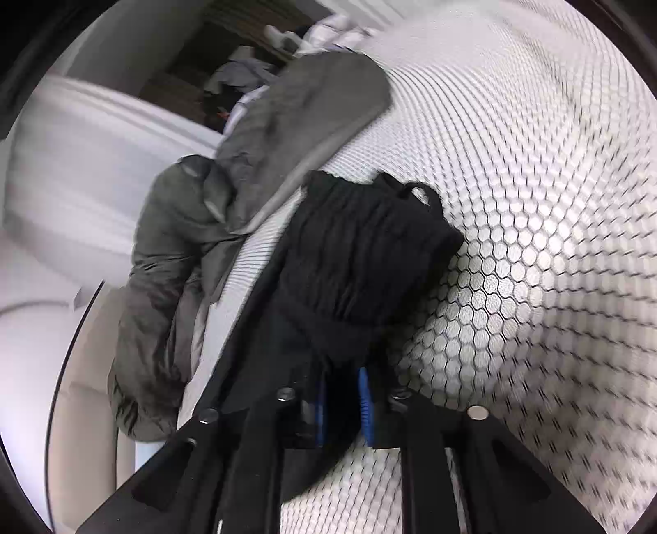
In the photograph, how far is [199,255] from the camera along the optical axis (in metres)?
0.666

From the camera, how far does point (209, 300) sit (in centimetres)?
60.1

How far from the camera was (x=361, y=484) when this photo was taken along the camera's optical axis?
0.386ft

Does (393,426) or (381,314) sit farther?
(381,314)

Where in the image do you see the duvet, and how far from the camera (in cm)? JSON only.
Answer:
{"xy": [173, 263], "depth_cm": 64.6}

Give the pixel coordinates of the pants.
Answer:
[361, 263]

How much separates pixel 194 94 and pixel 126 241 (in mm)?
2251

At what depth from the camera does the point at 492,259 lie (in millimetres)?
114

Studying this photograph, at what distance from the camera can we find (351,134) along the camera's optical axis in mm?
310

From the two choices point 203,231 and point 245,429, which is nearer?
point 245,429

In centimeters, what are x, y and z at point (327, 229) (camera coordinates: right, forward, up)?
(-0.6, 11.7, 2.4)

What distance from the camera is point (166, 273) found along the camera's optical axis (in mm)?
642

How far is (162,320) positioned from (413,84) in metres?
0.824

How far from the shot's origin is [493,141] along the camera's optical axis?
0.136 m

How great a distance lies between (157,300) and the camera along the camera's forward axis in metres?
0.626

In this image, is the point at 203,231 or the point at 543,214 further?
the point at 203,231

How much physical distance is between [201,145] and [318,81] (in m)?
1.124

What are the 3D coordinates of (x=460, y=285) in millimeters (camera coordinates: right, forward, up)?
(64, 124, -2)

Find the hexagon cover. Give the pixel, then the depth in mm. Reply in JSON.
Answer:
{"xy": [534, 206], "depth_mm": 103}

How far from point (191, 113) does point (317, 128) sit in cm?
300.4
